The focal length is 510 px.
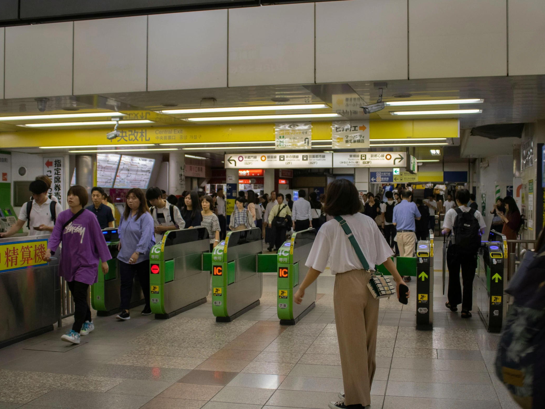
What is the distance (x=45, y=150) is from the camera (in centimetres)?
1340

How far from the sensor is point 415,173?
24.2 m

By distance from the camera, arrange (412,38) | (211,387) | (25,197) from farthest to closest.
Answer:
(25,197), (412,38), (211,387)

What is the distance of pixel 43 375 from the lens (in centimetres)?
447

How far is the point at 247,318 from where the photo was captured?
6657 mm

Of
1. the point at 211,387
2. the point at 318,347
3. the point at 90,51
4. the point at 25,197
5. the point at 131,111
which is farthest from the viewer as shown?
the point at 25,197

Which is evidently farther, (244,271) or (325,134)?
(325,134)

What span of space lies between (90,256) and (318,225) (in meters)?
9.12

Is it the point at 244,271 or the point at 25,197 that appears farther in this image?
the point at 25,197

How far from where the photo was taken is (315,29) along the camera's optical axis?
21.6ft

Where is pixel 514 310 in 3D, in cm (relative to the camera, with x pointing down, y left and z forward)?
(40, -91, 192)

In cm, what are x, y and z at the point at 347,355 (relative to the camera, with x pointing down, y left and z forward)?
(99, -49, 337)

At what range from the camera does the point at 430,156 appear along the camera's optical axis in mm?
20828

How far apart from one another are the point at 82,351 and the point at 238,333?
166 cm

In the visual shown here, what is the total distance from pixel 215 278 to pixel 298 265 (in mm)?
1205

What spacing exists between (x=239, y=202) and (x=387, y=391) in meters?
8.10

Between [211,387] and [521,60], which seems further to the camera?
[521,60]

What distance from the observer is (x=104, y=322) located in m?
6.50

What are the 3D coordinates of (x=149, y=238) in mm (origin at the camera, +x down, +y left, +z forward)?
(422, 1544, 6465)

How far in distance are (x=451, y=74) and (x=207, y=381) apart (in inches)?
174

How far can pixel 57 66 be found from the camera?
24.6 ft

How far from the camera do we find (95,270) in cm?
553

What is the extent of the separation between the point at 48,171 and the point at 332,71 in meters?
10.4
